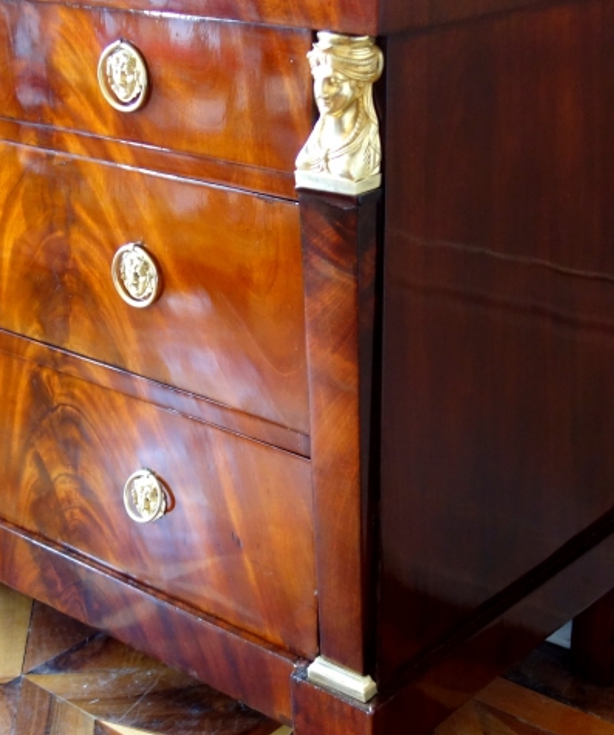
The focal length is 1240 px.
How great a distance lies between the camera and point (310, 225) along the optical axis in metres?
0.74

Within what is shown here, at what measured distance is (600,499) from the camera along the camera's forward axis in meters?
1.09

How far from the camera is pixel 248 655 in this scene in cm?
94

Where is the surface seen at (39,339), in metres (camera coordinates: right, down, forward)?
(-0.22, -0.02, 1.00)

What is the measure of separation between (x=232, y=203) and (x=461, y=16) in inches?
7.4

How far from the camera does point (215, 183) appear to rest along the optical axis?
2.67ft

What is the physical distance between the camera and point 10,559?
113cm

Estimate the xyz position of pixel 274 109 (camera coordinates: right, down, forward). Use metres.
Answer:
(-0.02, -0.16, 0.76)

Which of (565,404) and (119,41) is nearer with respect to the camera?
(119,41)

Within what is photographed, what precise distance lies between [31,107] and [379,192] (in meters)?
0.32

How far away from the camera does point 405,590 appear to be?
2.86ft

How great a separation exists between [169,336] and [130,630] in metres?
0.29

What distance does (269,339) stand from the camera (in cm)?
83

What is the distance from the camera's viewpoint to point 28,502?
3.59 feet

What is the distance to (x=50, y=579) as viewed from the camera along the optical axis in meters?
1.10

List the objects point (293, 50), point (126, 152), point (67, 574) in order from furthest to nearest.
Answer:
point (67, 574), point (126, 152), point (293, 50)

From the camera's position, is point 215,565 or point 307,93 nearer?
point 307,93

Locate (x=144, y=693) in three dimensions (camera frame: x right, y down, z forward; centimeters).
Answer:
(-16, 32, 121)

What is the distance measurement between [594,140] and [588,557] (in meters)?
0.37

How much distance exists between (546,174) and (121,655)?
2.26 ft

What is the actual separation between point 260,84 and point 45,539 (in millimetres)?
507

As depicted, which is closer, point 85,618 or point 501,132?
point 501,132

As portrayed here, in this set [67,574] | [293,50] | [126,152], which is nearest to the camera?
[293,50]
